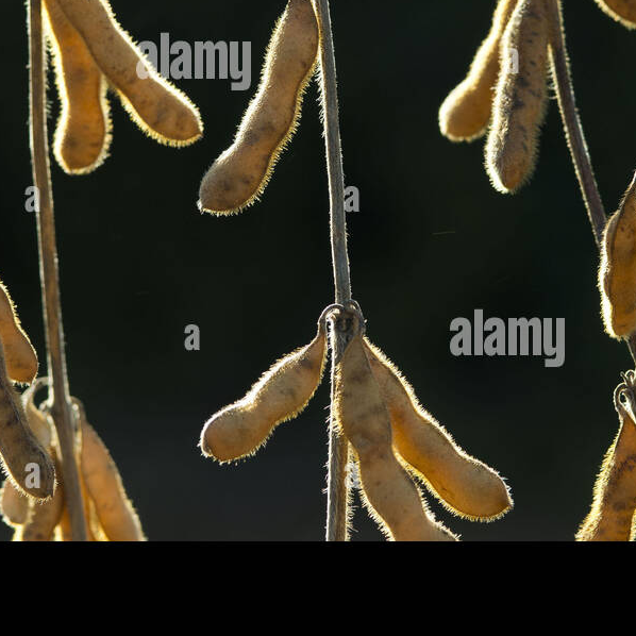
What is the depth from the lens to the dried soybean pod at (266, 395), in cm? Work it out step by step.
Edges: (203, 454), (327, 344)
True span across the line of sight ≈ 3.0 cm
Span in the image = √((327 − 203)² + (454 − 344)²) = 166 px
Focal length ≈ 3330 px
Distance from the camera = focal length × true span / span in the image = 3330 × 3.0 / 166 = 60.2 cm
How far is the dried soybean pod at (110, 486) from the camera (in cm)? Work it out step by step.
Edges: (78, 410), (121, 541)
True span across the line of sight ≈ 2.7 cm
Span in the image = √((121 − 78)² + (541 − 410)²) = 138 px
Distance from the camera = focal length × true span / span in the image = 3330 × 2.7 / 138 = 65.2 cm
